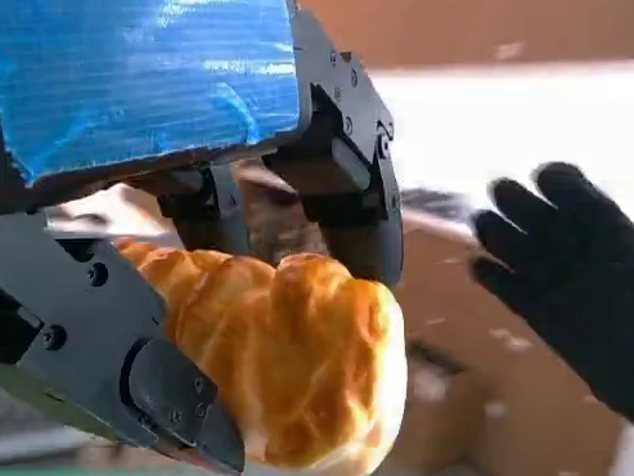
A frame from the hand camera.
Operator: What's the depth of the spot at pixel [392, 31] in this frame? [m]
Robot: I'd estimate 2.47 metres.
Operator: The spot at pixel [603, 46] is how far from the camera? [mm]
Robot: It's 1681 millimetres away.
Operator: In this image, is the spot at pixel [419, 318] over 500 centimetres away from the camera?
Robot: no
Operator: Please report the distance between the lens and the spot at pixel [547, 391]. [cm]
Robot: I'd estimate 153 centimetres.
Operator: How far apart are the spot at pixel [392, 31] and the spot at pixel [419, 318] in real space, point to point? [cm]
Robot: They're about 144 centimetres apart.
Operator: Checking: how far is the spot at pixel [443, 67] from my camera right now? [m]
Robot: I'd say 2.23 metres.
